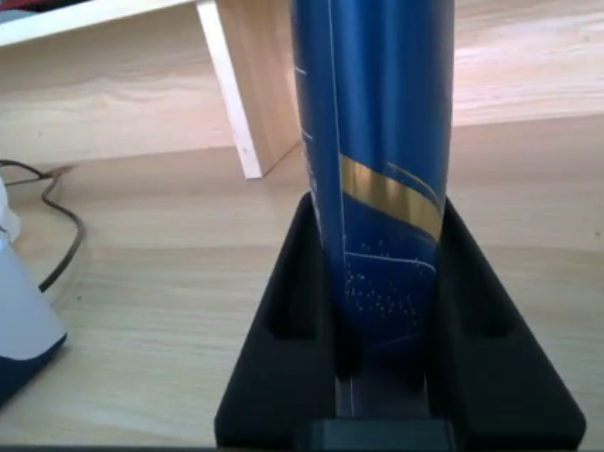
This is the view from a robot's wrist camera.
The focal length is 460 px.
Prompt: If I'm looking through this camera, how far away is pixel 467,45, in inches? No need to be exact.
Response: Depth: 16 inches.

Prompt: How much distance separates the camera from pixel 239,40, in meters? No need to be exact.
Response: 0.40 meters or so.

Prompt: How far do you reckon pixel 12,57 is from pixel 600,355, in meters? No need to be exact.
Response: My estimate is 0.72 meters.

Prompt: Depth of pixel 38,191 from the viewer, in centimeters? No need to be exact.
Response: 58 centimeters or so.

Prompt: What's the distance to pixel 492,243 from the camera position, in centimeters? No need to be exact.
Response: Close to 26 centimeters.

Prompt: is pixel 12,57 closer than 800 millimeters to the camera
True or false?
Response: True

